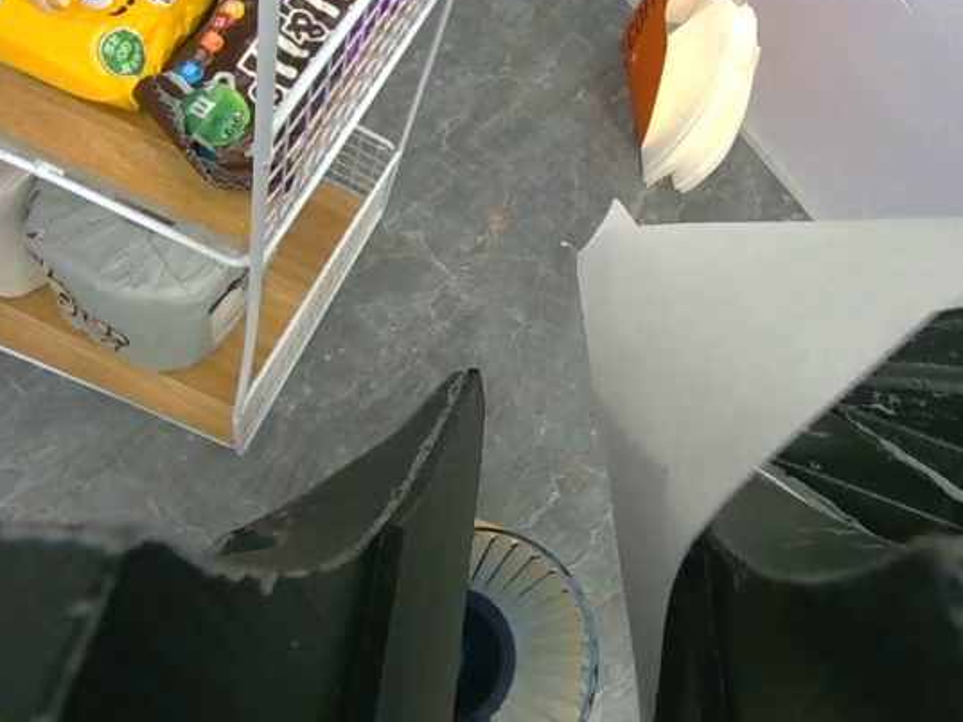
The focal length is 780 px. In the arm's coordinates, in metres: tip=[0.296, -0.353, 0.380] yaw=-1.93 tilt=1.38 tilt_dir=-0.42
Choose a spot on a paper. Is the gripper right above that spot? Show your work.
Paper: pixel (744, 316)
Where the gripper would land: (549, 389)
Gap right in the image ~ 0.012 m
Gap up in the image ~ -0.006 m (measured parallel to the ground, though from here the point appears above the landing spot)
Image right, in the arm's axes = (cos(yaw), sin(yaw)) = (cos(-1.93), sin(-1.93)) = (-0.352, -0.936)
Image up, in the arm's axes = (-sin(yaw), cos(yaw)) = (0.936, -0.352)
Move = gap right * image right + gap up * image up = 0.012 * (-0.352, -0.936) + (-0.006) * (0.936, -0.352) = (-0.010, -0.009) m
Target = tip + move = (0.296, -0.353) + (-0.010, -0.009) = (0.286, -0.362) m
Length of the move = sqrt((-0.010)**2 + (-0.009)**2) = 0.013 m
Lined up (within 0.02 m)? 0.013 < 0.02, so yes
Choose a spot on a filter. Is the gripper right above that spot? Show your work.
Filter: pixel (527, 677)
Where the gripper would land: (549, 389)
Gap right in the image ~ 0.066 m (measured parallel to the ground, though from here the point appears left of the landing spot)
Gap up in the image ~ -0.042 m
Image right, in the arm's axes = (cos(yaw), sin(yaw)) = (cos(-1.93), sin(-1.93)) = (-0.352, -0.936)
Image up, in the arm's axes = (-sin(yaw), cos(yaw)) = (0.936, -0.352)
Move = gap right * image right + gap up * image up = 0.066 * (-0.352, -0.936) + (-0.042) * (0.936, -0.352) = (-0.063, -0.047) m
Target = tip + move = (0.296, -0.353) + (-0.063, -0.047) = (0.233, -0.400) m
Length of the move = sqrt((-0.063)**2 + (-0.047)**2) = 0.079 m
Lined up (within 0.02 m)? 0.079 >= 0.02, so no
